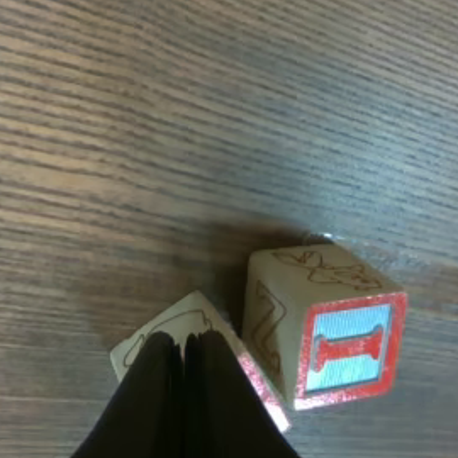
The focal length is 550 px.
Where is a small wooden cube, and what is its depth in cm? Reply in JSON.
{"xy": [326, 306], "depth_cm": 12.9}
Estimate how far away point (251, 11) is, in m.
0.137
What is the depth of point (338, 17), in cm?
14.6
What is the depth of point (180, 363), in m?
0.088
